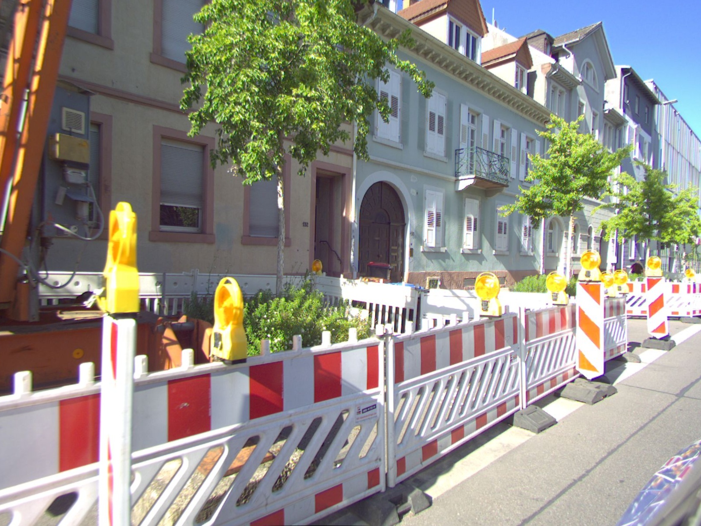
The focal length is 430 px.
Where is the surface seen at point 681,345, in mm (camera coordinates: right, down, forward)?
(6140, 1466, 8581)

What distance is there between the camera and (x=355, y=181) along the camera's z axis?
12963 mm

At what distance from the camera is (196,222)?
9.74 meters

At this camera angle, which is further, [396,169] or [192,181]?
[396,169]

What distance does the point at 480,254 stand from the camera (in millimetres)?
18696

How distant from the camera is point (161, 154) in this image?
9060 millimetres

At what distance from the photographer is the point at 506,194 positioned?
20208 millimetres

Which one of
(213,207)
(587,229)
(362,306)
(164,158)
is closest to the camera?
(362,306)

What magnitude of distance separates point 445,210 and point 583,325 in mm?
11603

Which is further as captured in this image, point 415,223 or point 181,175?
point 415,223

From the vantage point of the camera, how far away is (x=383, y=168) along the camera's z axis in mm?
14062

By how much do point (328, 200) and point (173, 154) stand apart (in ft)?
17.0

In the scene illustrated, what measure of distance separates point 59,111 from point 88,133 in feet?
0.74

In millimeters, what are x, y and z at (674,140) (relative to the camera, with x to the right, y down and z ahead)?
(32688, -11995, 46363)

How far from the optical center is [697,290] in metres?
12.5

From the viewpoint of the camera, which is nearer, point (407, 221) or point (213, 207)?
point (213, 207)

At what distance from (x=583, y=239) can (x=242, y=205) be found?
79.3 ft

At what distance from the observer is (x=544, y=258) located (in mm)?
23358

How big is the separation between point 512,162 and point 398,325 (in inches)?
623

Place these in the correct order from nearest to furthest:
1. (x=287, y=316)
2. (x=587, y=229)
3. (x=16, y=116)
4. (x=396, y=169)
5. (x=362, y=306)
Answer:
(x=16, y=116)
(x=287, y=316)
(x=362, y=306)
(x=396, y=169)
(x=587, y=229)

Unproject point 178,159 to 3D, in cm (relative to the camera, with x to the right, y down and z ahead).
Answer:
(-380, -219, 934)

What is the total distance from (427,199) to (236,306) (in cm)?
1100

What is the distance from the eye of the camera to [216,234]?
9886 millimetres
